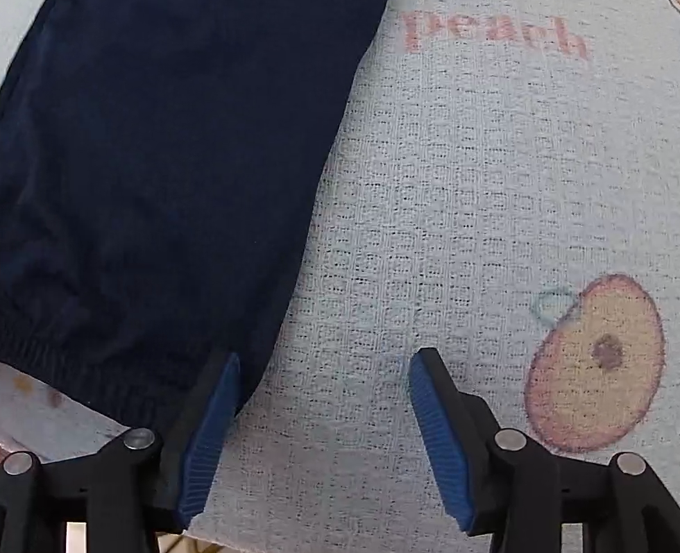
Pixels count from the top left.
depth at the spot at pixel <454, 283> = 5.1 inches
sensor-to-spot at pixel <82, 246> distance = 5.7 inches
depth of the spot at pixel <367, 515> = 4.8 inches
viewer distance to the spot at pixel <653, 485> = 2.4 inches
